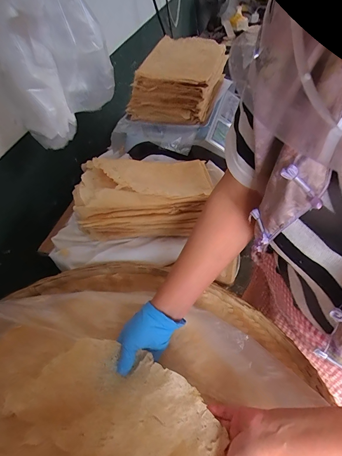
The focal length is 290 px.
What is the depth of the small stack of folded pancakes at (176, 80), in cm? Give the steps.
Opposite edges: (133, 79), (223, 79)
True size ≈ 25.6 cm
Apparent size = 223 − 133 = 90 px
Depth = focal length × true size / apparent size = 290 × 25.6 / 90 = 82.5 cm
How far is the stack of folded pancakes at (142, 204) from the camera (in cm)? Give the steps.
Opposite edges: (73, 190), (212, 190)
True size ≈ 32.3 cm
Apparent size = 212 − 73 = 139 px
Depth = focal length × true size / apparent size = 290 × 32.3 / 139 = 67.4 cm
